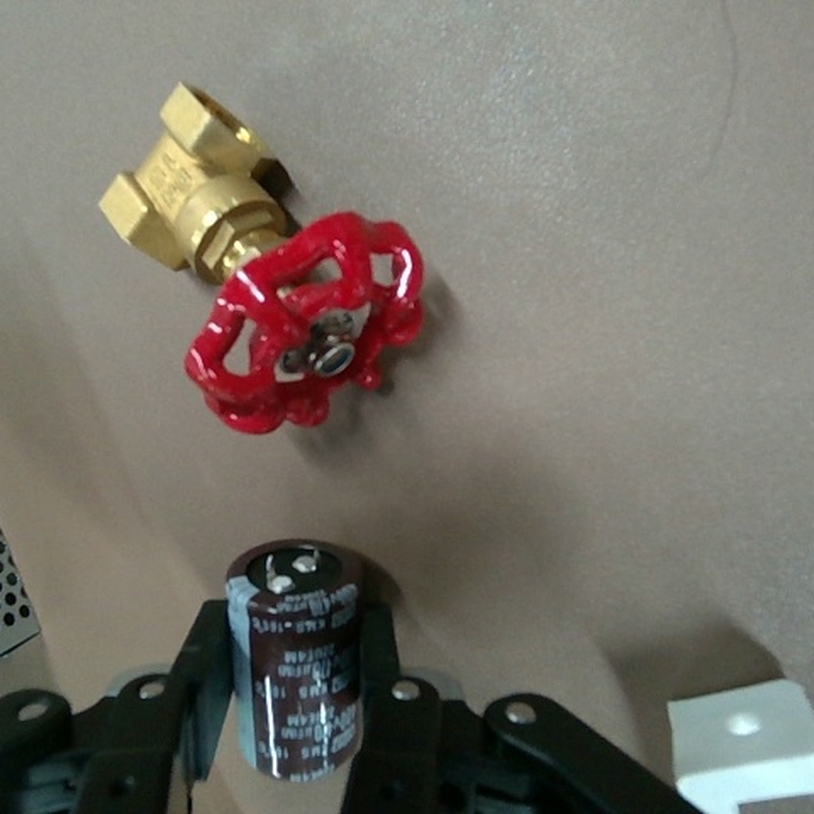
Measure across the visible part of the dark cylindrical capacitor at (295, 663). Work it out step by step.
Real size ≈ 5.1 cm
Opposite edges: (295, 540), (295, 780)
Size in the image = 780 - 540 = 240 px
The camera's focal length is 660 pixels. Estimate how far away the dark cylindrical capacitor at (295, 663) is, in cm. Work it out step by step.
Depth = focal length * real size / size in the image = 660 * 5.1 / 240 = 14.0 cm
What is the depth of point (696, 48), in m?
0.12
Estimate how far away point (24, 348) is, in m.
0.19
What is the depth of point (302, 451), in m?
0.16
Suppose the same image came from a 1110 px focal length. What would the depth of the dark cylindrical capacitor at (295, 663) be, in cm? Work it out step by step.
Depth = focal length * real size / size in the image = 1110 * 5.1 / 240 = 23.6 cm
